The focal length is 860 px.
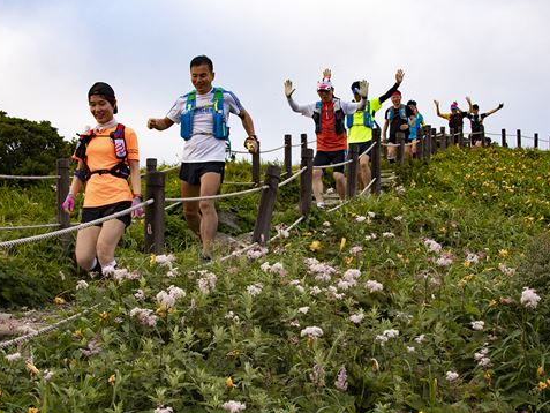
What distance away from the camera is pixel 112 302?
5.46 meters

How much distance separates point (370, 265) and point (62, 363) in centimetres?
392

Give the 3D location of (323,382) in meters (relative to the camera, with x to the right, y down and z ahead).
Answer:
(0.25, 0.91, 4.44)

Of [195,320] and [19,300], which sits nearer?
[195,320]

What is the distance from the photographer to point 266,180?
9.09 m

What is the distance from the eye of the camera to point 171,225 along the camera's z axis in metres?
11.6

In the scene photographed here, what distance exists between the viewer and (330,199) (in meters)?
14.9

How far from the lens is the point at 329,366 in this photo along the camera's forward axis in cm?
478

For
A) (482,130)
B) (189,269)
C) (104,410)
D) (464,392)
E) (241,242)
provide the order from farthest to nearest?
(482,130) → (241,242) → (189,269) → (464,392) → (104,410)

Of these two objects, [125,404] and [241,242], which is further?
[241,242]

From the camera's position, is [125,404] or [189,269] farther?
[189,269]

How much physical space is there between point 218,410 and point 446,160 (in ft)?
63.6

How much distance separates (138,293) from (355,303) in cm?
151

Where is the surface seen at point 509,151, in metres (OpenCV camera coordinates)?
(7.51, -1.76, 27.30)

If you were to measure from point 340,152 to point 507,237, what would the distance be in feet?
9.11

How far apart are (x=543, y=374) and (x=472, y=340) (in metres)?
0.53

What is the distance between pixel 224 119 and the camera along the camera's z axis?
8.43 metres

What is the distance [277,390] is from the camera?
443 centimetres

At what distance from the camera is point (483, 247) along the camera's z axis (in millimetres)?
11043

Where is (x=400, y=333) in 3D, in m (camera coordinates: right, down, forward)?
(0.83, 0.84, 5.64)

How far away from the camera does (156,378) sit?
4285 mm

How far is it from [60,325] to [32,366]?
3.77ft

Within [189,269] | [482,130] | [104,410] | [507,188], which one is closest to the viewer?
[104,410]
